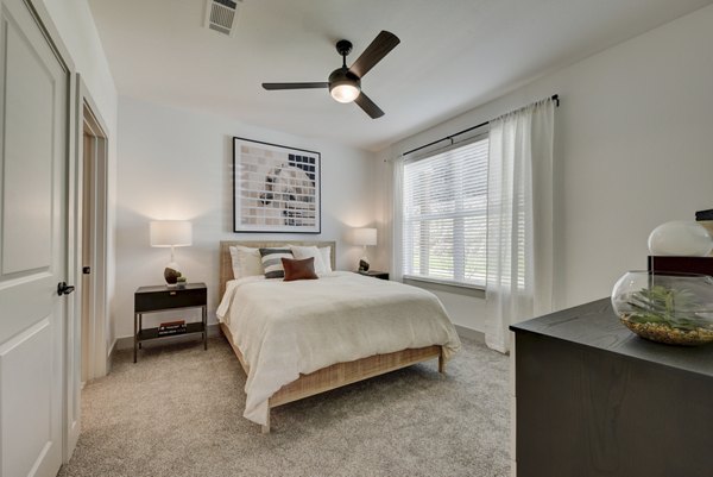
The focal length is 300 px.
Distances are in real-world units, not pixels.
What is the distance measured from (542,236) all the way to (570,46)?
1.52m

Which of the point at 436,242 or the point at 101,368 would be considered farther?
the point at 436,242

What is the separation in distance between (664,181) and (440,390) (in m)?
2.21

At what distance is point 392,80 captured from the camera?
2.77 meters

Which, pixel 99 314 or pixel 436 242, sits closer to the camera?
pixel 99 314

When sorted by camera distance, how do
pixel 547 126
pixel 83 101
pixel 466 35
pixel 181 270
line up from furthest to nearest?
pixel 181 270
pixel 547 126
pixel 466 35
pixel 83 101

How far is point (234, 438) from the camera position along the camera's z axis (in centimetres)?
172

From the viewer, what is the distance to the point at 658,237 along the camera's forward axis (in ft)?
3.84

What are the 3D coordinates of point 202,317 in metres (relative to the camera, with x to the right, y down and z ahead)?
(-1.65, 0.84, 3.19)

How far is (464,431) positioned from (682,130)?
2483 mm

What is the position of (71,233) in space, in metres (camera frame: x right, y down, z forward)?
(-1.48, -0.02, 1.55)

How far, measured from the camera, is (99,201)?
7.95 ft

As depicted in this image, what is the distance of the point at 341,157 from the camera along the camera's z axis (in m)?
4.66

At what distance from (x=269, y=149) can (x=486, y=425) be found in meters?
3.71

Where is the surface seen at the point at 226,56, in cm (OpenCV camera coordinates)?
(-105, -147, 241)

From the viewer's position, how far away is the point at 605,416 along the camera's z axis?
0.73m

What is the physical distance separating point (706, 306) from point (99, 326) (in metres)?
3.44

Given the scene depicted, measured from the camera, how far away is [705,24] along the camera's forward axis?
6.33ft

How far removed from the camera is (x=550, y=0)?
1.84m

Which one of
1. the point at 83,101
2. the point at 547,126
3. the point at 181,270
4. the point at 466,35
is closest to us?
the point at 83,101

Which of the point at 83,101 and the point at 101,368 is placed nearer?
the point at 83,101

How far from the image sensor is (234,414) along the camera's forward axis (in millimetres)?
1954

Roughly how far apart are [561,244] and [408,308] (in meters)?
1.53
